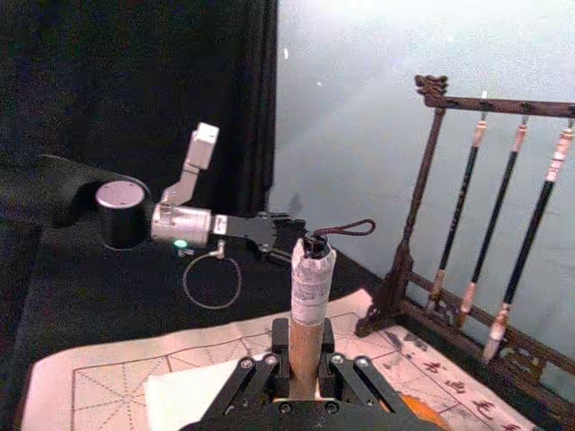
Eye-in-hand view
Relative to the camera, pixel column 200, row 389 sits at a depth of 394 mm.
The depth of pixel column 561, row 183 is 443 mm.
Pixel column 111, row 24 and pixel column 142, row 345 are 798 mm apart.
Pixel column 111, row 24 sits 863 mm from the camera.
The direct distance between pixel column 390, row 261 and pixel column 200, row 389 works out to 446 mm.
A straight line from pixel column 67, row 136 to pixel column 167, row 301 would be 594 mm long.
